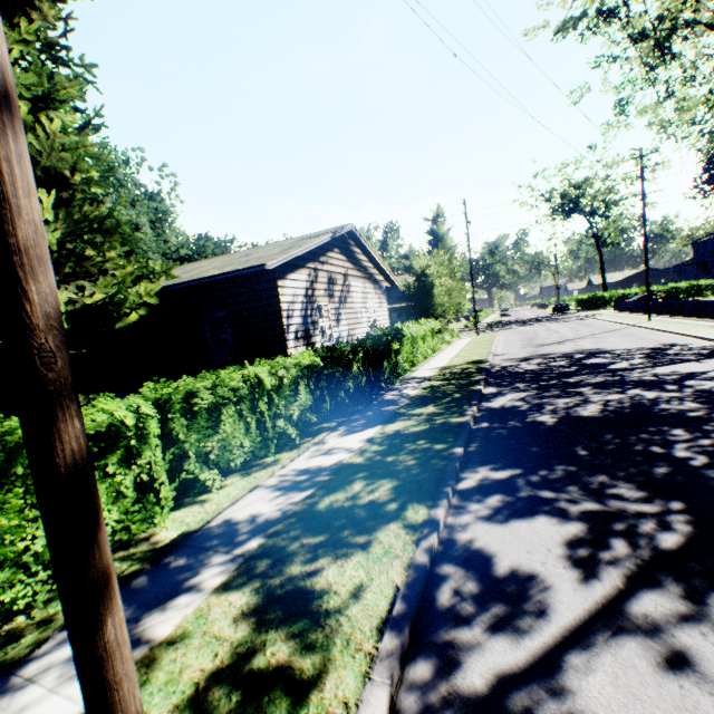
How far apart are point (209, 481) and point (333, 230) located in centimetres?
1070

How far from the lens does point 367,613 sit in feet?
10.6

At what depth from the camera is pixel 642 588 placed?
3230mm

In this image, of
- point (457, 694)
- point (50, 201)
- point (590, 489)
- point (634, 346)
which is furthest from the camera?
point (634, 346)

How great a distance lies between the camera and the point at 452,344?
2764cm

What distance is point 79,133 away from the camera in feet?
37.8

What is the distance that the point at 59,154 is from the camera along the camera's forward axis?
9250 mm

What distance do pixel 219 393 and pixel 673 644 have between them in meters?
6.66

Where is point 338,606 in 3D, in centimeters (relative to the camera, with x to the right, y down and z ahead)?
(-17, 233, 334)

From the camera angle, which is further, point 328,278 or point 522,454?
point 328,278

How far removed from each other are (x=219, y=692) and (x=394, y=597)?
1.56 metres

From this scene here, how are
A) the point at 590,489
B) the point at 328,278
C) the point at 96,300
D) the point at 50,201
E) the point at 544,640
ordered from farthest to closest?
the point at 328,278 > the point at 96,300 > the point at 50,201 > the point at 590,489 > the point at 544,640

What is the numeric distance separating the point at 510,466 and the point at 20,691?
6187 mm

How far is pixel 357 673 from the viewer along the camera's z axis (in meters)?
2.68

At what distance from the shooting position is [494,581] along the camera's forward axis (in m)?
3.54

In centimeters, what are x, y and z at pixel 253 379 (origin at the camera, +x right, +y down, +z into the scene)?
(-228, 51, 789)

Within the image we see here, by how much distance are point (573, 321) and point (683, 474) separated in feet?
116

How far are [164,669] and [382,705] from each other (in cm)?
181

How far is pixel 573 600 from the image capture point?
3201mm

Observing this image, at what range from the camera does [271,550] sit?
14.2ft

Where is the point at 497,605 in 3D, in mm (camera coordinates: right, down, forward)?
(1280, 2269, 3264)

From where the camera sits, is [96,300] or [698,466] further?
[96,300]
